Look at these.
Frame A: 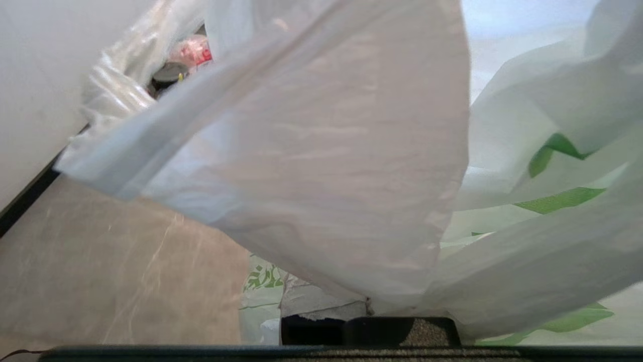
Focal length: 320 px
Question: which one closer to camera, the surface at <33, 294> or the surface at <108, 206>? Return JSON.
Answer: {"estimate": "surface at <33, 294>"}

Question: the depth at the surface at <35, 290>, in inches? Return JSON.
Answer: {"estimate_in": 30.4}

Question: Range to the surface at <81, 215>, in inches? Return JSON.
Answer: {"estimate_in": 36.2}

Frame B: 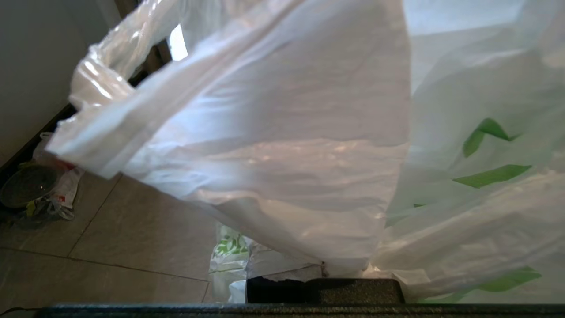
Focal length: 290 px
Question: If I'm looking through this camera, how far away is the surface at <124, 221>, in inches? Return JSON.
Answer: {"estimate_in": 33.0}

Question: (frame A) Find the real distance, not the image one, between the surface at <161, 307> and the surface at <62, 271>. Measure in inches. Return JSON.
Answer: {"estimate_in": 11.7}

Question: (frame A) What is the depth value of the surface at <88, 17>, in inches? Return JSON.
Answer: {"estimate_in": 42.8}

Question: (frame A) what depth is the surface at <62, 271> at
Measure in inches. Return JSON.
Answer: {"estimate_in": 31.7}

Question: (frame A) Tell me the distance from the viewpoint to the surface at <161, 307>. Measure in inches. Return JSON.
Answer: {"estimate_in": 29.1}

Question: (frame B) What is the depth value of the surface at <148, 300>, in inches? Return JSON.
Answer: {"estimate_in": 27.2}

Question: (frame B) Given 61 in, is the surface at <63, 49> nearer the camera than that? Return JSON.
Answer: {"estimate": true}

